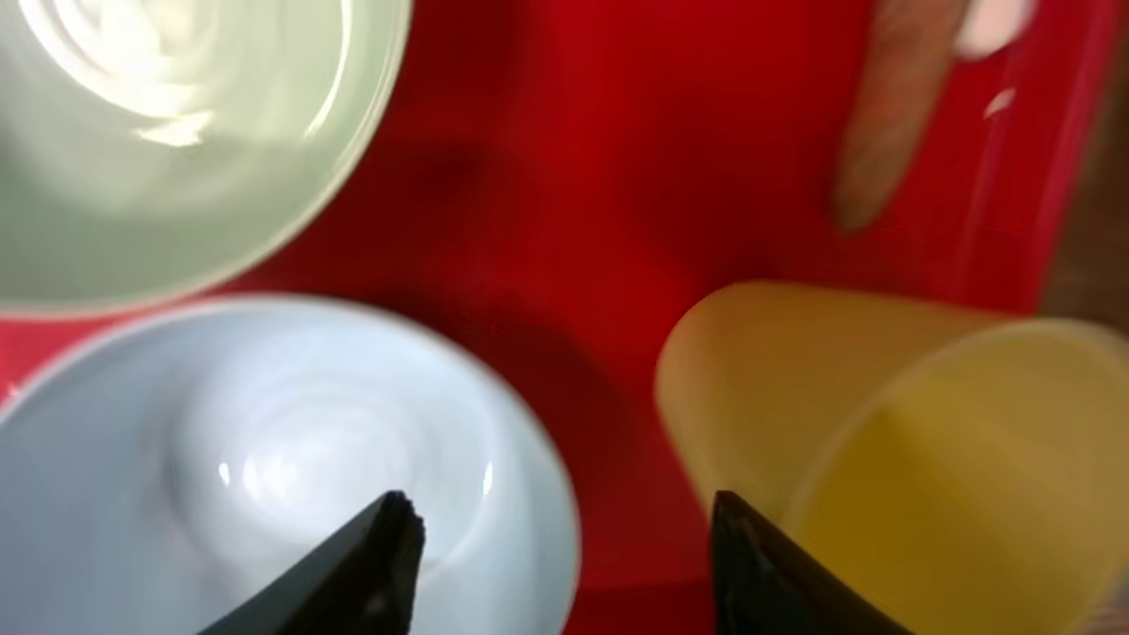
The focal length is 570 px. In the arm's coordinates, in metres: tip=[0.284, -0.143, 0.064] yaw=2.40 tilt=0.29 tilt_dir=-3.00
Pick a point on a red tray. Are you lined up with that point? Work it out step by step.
Red tray: at (593, 177)
Going straight down, the gripper lands at: (515, 374)
Gap right in the picture ≈ 0.022 m
Gap up in the picture ≈ 0.056 m
Picture right, in the arm's axes = (cos(yaw), sin(yaw)) = (cos(2.40), sin(2.40)) = (-0.737, 0.675)
Picture up, in the arm's axes = (-sin(yaw), cos(yaw)) = (-0.675, -0.737)
Move = gap right × picture right + gap up × picture up = 0.022 × (-0.737, 0.675) + 0.056 × (-0.675, -0.737) = (-0.054, -0.026) m
Goal = tip + move = (0.284, -0.143) + (-0.054, -0.026) = (0.230, -0.169) m
Distance to move = √((-0.054)² + (-0.026)²) = 0.060 m
Lined up (within 0.02 m)? 0.060 ≥ 0.02, so no
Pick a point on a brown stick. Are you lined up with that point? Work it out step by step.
Brown stick: at (914, 27)
Going straight down, the gripper lands at: (515, 374)
Gap right in the picture ≈ 0.099 m
Gap up in the picture ≈ 0.095 m
Picture right, in the arm's axes = (cos(yaw), sin(yaw)) = (cos(2.40), sin(2.40)) = (-0.737, 0.675)
Picture up, in the arm's axes = (-sin(yaw), cos(yaw)) = (-0.675, -0.737)
Move = gap right × picture right + gap up × picture up = 0.099 × (-0.737, 0.675) + 0.095 × (-0.675, -0.737) = (-0.137, -0.003) m
Goal = tip + move = (0.284, -0.143) + (-0.137, -0.003) = (0.147, -0.146) m
Distance to move = √((-0.137)² + (-0.003)²) = 0.137 m
Lined up (within 0.02 m)? 0.137 ≥ 0.02, so no
